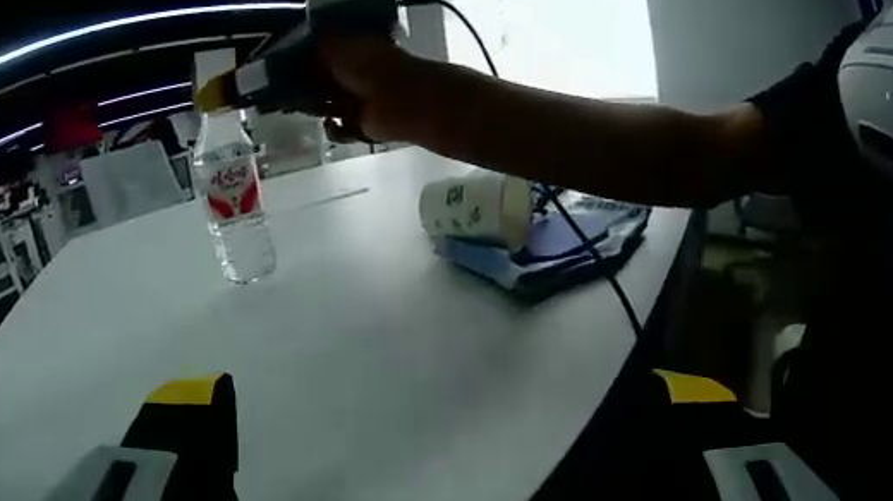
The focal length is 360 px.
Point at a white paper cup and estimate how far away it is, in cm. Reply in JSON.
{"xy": [476, 206], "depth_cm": 28.7}
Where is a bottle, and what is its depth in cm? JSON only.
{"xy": [224, 160], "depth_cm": 26.2}
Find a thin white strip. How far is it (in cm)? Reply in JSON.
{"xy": [255, 6], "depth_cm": 354.2}
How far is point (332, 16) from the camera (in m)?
0.217
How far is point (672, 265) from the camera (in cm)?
27.2
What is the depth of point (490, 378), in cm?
18.1
